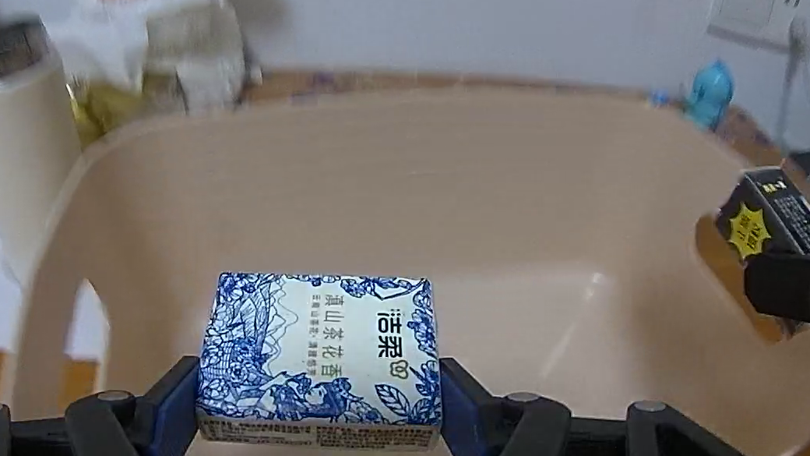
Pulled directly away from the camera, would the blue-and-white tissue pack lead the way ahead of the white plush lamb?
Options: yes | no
no
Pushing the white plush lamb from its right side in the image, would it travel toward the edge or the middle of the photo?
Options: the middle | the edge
the edge
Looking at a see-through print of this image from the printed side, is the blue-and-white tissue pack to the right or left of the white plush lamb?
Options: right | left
right
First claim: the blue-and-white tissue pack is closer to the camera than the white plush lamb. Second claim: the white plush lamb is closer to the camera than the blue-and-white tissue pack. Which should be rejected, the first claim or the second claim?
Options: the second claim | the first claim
the second claim
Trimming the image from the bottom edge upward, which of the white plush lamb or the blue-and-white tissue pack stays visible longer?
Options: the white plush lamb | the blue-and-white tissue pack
the white plush lamb
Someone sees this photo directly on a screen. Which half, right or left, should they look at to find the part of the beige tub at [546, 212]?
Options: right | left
right
